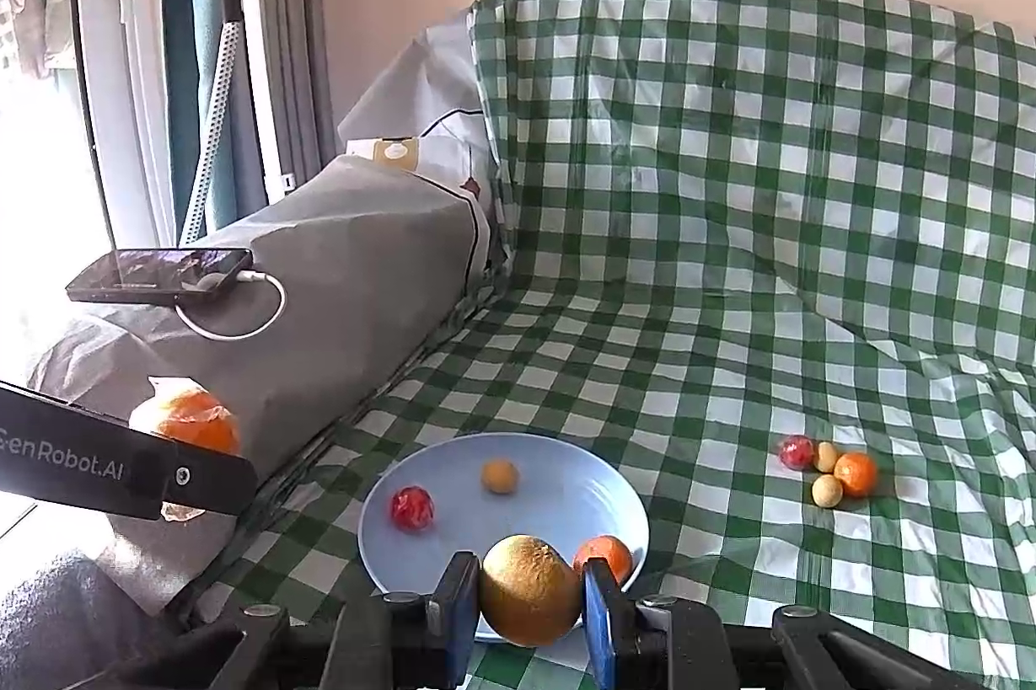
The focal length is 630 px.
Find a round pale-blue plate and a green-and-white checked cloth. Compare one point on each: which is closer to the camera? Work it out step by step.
Round pale-blue plate: at (590, 482), depth ≈ 47.2 cm
Green-and-white checked cloth: at (793, 279), depth ≈ 67.7 cm
Compare the depths: 47.2 < 67.7
Closer to the camera: round pale-blue plate
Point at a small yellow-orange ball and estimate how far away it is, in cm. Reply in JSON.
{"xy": [499, 475], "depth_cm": 46.5}
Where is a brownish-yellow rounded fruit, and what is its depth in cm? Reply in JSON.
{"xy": [530, 590], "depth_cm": 12.2}
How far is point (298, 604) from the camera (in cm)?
38.2
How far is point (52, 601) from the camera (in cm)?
27.2
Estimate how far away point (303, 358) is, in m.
0.459
